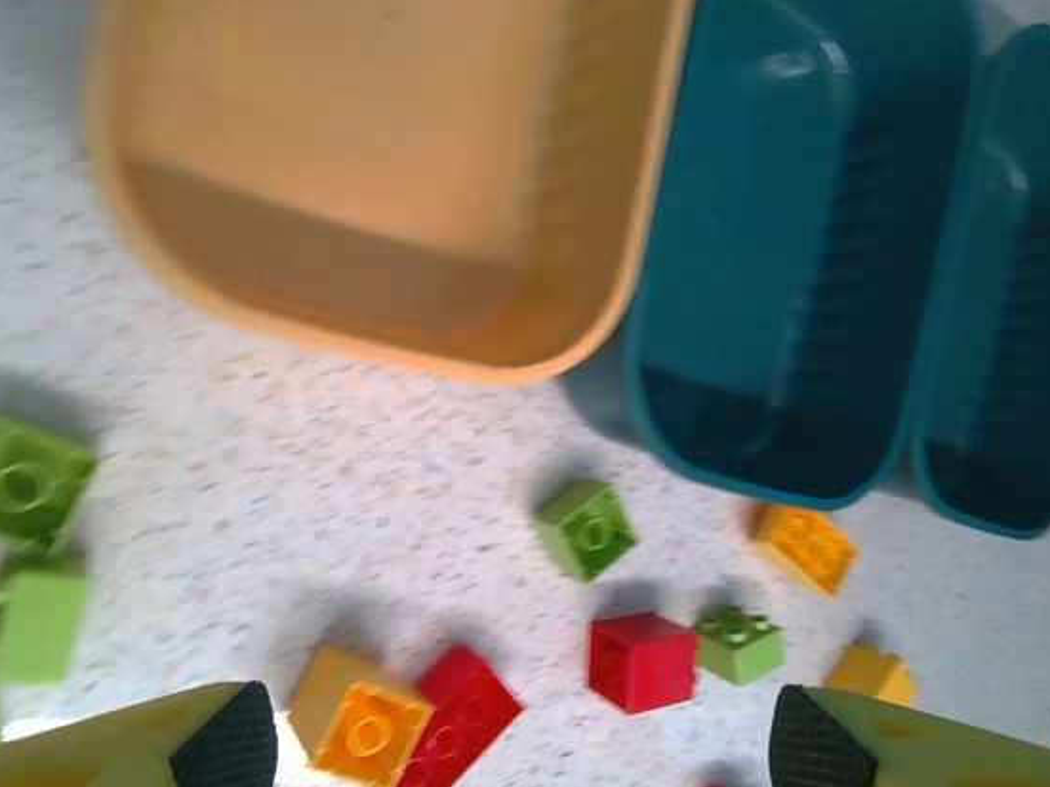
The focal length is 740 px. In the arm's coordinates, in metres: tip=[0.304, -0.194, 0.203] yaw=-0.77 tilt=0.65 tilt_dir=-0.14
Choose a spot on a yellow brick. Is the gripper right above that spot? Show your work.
Yellow brick: pixel (368, 728)
Going straight down, the gripper lands at: (234, 499)
Error right in the picture ≈ 0.033 m
Error up in the picture ≈ -0.075 m
Picture right, in the arm's axes = (cos(yaw), sin(yaw)) = (cos(-0.77), sin(-0.77)) = (0.718, -0.696)
Picture up, in the arm's axes = (-sin(yaw), cos(yaw)) = (0.696, 0.718)
Move = error right × picture right + error up × picture up = 0.033 × (0.718, -0.696) + (-0.075) × (0.696, 0.718) = (-0.029, -0.077) m
Goal = tip + move = (0.304, -0.194) + (-0.029, -0.077) = (0.275, -0.271) m
Distance to move = √((-0.029)² + (-0.077)²) = 0.082 m
Lined up (within 0.02 m)? 0.082 ≥ 0.02, so no
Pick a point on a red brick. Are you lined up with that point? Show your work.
Red brick: pixel (643, 660)
Going straight down, the gripper lands at: (234, 499)
Error right in the picture ≈ 0.157 m
Error up in the picture ≈ -0.078 m
Picture right, in the arm's axes = (cos(yaw), sin(yaw)) = (cos(-0.77), sin(-0.77)) = (0.718, -0.696)
Picture up, in the arm's axes = (-sin(yaw), cos(yaw)) = (0.696, 0.718)
Move = error right × picture right + error up × picture up = 0.157 × (0.718, -0.696) + (-0.078) × (0.696, 0.718) = (0.058, -0.165) m
Goal = tip + move = (0.304, -0.194) + (0.058, -0.165) = (0.362, -0.359) m
Distance to move = √(0.058² + (-0.165)²) = 0.175 m
Lined up (within 0.02 m)? 0.175 ≥ 0.02, so no
